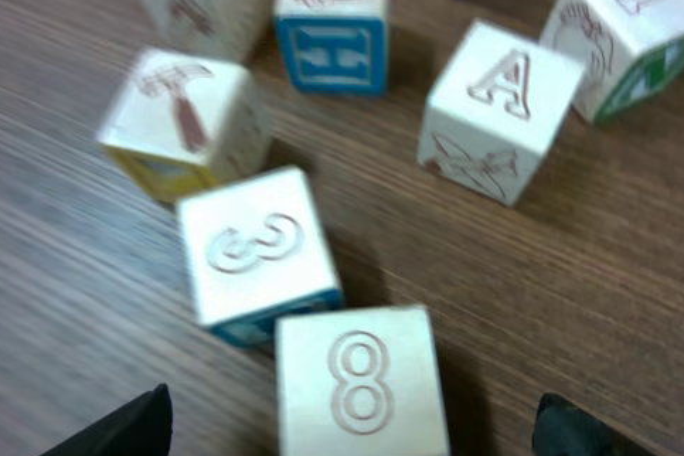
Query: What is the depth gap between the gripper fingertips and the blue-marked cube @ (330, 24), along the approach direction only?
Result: About 6.9 cm
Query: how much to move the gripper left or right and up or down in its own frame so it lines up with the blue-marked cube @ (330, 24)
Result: 0.6 cm to the left, 7.5 cm up
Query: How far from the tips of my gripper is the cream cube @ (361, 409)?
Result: About 0.7 cm
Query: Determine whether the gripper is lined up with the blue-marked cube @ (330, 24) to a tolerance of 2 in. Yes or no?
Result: No
